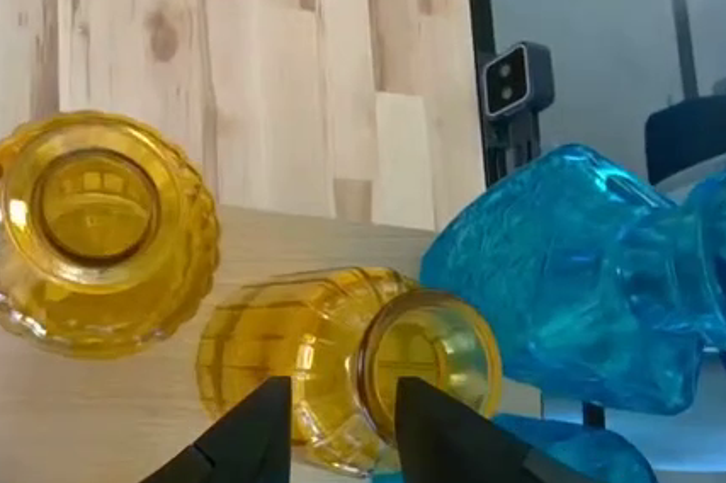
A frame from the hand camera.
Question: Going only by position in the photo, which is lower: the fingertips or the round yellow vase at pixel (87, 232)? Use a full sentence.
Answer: In the photo, the fingertips appear lower than the round yellow vase at pixel (87, 232).

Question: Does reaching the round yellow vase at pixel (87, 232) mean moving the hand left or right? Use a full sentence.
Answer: Compared with the jaws, the round yellow vase at pixel (87, 232) is off to the left.

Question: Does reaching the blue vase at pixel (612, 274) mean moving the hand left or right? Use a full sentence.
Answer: Compared with the jaws, the blue vase at pixel (612, 274) is off to the right.

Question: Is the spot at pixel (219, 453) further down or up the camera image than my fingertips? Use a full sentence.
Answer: The spot at pixel (219, 453) is further down in the camera image.

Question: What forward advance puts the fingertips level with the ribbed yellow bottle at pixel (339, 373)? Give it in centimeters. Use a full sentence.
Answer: The approach-axis offset between the TCP and the ribbed yellow bottle at pixel (339, 373) is 0.6 centimeters.

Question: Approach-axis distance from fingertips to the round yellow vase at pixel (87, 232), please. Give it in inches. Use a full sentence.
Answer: The axial distance from the jaws to the round yellow vase at pixel (87, 232) is 0.5 inches.

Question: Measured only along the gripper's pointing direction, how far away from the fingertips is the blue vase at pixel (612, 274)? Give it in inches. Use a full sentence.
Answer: Ignoring sideways offset, the blue vase at pixel (612, 274) is ahead of the fingertips along the gripper's pointing direction by 1.9 inches.

